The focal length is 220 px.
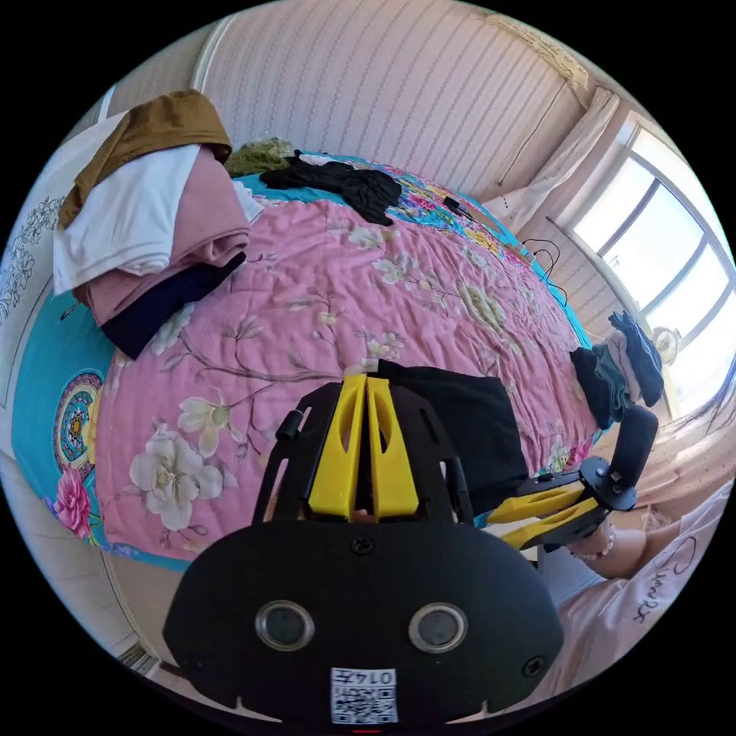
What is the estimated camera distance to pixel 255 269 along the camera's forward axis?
31.5 centimetres

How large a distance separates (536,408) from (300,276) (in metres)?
0.529

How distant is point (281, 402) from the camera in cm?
23.5

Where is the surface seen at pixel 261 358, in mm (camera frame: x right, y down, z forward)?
(-138, -21, 247)

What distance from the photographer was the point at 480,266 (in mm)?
573

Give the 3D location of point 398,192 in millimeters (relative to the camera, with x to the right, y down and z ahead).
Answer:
(108, -753, 701)

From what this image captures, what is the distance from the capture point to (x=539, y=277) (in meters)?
0.852

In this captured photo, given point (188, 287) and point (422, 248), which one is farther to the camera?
point (422, 248)

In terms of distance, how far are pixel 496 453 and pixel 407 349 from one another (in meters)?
0.216

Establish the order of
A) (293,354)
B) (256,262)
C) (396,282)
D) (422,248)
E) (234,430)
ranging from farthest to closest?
(422,248), (396,282), (256,262), (293,354), (234,430)

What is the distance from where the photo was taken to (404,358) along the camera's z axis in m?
0.320

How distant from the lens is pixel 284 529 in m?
0.047

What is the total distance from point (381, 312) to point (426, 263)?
0.250 m

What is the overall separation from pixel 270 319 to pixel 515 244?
4.819ft

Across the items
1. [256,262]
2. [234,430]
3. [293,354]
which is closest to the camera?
[234,430]

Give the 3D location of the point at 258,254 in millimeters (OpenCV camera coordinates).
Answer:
(-210, -222, 330)

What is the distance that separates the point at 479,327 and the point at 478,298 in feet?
0.373

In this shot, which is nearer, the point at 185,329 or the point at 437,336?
the point at 185,329

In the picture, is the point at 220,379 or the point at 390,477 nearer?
the point at 390,477

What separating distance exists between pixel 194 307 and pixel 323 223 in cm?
35.0

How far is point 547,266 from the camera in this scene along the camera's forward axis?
1.287m

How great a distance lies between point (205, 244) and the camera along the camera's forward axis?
6.66 inches

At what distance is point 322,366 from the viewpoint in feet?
0.884
